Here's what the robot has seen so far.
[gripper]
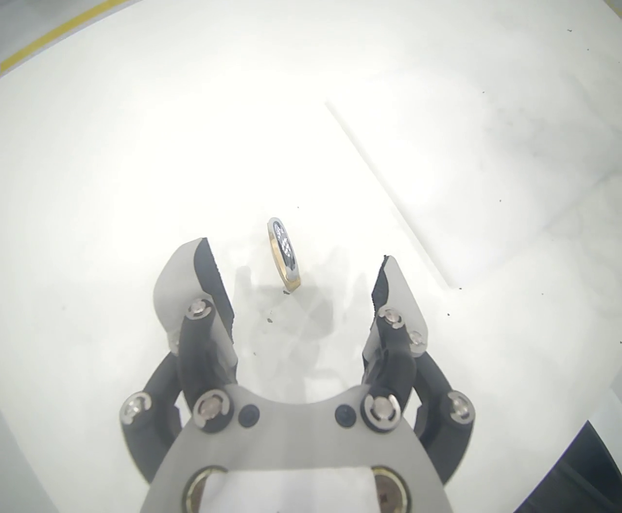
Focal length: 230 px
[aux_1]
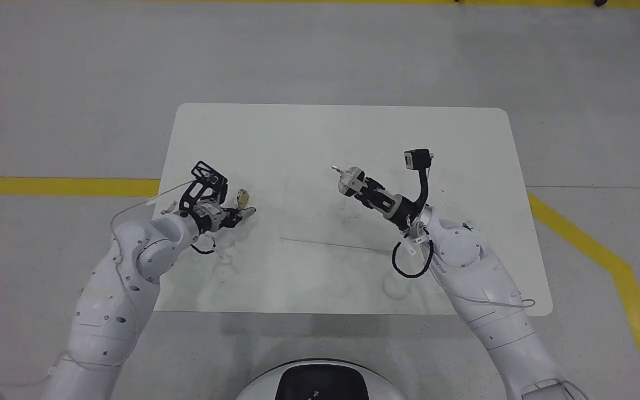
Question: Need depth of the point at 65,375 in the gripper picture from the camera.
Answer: The range from the camera to the point at 65,375 in the gripper picture is 15.8 cm.

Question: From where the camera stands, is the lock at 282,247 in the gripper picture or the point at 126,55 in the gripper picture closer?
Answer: Out of the lock at 282,247 in the gripper picture and the point at 126,55 in the gripper picture, closest to the camera is the lock at 282,247 in the gripper picture.

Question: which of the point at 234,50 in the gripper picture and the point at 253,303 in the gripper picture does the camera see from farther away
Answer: Looking at the point at 234,50 in the gripper picture and the point at 253,303 in the gripper picture, the one further back is the point at 234,50 in the gripper picture.

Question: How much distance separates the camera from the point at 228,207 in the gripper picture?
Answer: The picture puts the point at 228,207 in the gripper picture at a depth of 18.8 cm.

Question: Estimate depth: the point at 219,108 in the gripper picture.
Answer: The point at 219,108 in the gripper picture lies at roughly 20.3 cm from the camera.

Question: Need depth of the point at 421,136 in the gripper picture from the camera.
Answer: The point at 421,136 in the gripper picture has a depth from the camera of 20.9 cm.

